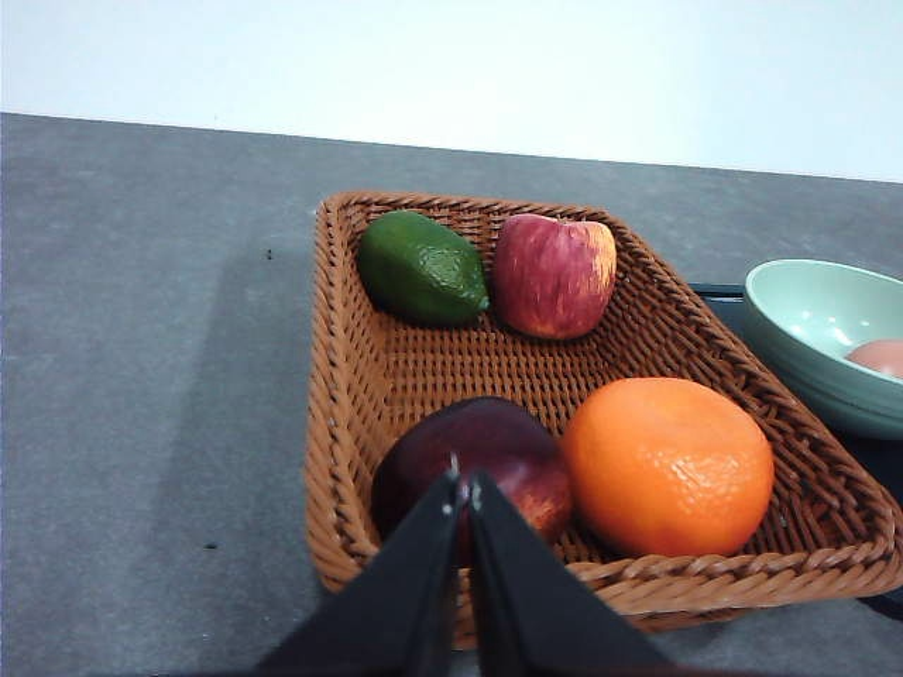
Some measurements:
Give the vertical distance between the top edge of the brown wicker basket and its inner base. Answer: 0.06 m.
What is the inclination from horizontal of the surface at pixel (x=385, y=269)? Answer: 84 degrees.
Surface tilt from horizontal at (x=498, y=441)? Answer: 9 degrees.
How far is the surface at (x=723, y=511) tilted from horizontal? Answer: 59 degrees.
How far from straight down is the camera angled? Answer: 57 degrees.
